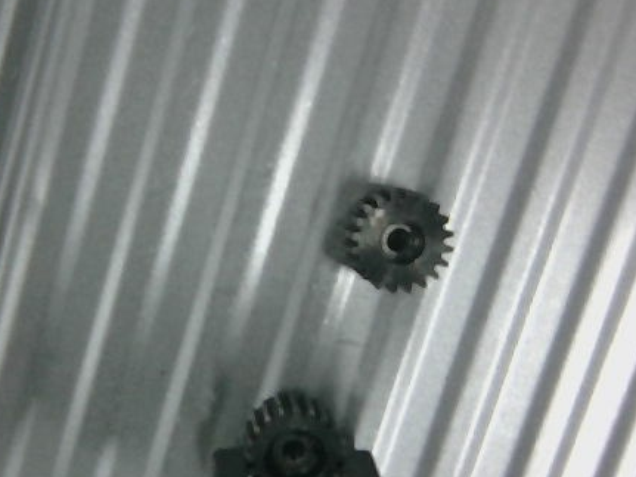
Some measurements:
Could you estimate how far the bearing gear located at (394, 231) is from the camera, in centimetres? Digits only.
14.1
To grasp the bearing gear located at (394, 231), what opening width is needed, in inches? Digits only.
0.8
